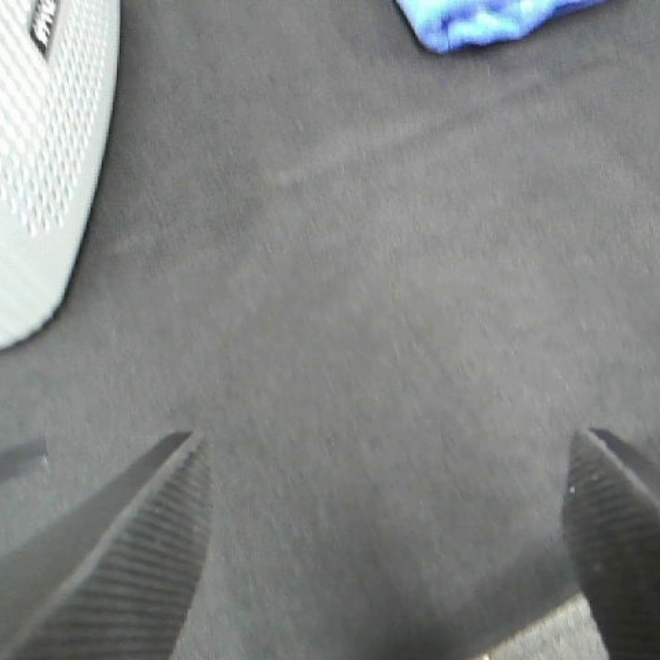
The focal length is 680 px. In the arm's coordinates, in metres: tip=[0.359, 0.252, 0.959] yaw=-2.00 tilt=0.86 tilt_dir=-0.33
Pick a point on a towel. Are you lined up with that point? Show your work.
Towel: at (446, 26)
Spot straight below the gripper: (424, 597)
Offset right in the image ≈ 0.023 m
Offset up in the image ≈ 0.363 m
Image right, in the arm's axes = (cos(yaw), sin(yaw)) = (cos(-2.00), sin(-2.00)) = (-0.416, -0.909)
Image up, in the arm's axes = (-sin(yaw), cos(yaw)) = (0.909, -0.416)
Move = offset right × image right + offset up × image up = 0.023 × (-0.416, -0.909) + 0.363 × (0.909, -0.416) = (0.320, -0.172) m
Goal = tip + move = (0.359, 0.252) + (0.320, -0.172) = (0.679, 0.080) m
Length of the move = √(0.320² + (-0.172)²) = 0.363 m
Lined up (within 0.02 m)? 0.363 ≥ 0.02, so no
